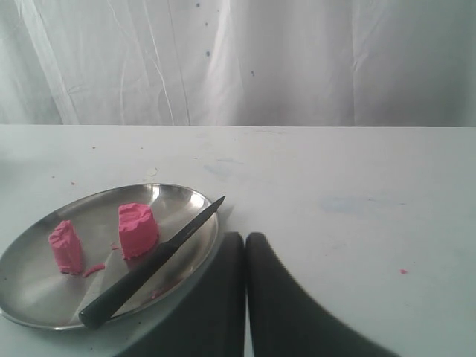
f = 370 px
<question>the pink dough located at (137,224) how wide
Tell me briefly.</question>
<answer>The pink dough located at (137,224) is approximately 0.048 m in width.</answer>
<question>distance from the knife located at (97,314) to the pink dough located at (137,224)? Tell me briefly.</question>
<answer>Straight-line distance, the knife located at (97,314) to the pink dough located at (137,224): 0.119 m.</answer>
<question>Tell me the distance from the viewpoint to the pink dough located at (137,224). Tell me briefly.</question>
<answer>The distance from the camera to the pink dough located at (137,224) is 0.424 m.</answer>
